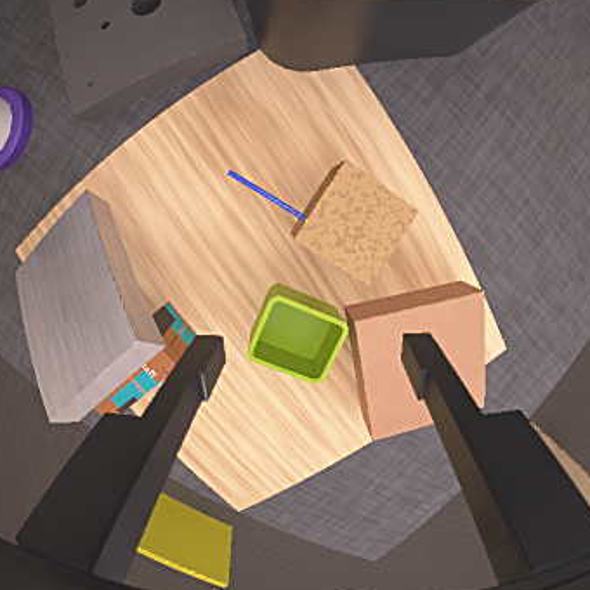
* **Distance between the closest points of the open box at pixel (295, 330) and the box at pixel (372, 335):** 0.2 inches
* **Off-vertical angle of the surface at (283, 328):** 90°
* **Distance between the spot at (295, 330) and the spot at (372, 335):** 3.0 inches
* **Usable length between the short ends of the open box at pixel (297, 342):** 2.4 inches
